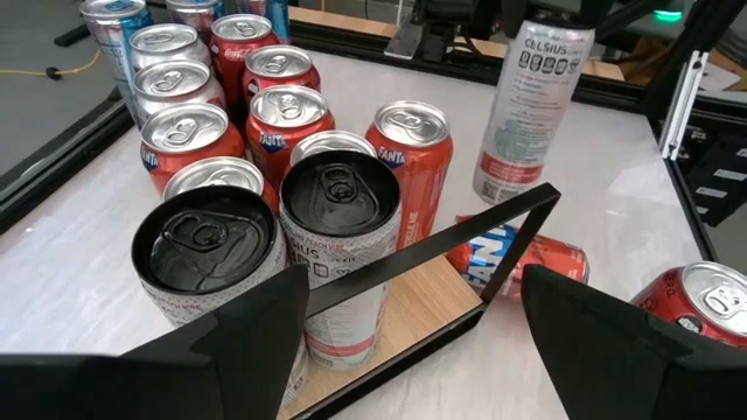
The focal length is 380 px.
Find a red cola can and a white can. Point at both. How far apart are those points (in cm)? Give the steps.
Red cola can: pixel (190, 134), depth ≈ 24.0 cm
White can: pixel (549, 48), depth ≈ 25.6 cm
Gap across the image ≈ 24.5 cm
Depth gap = 25.6 − 24.0 = 1.6 cm
Straight-line distance = √(gap across the image² + depth gap²) = √(24.5² + 1.6²) = 24.6 cm
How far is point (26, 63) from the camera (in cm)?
205.5
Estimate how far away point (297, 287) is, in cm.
9.4
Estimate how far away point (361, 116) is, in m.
0.547
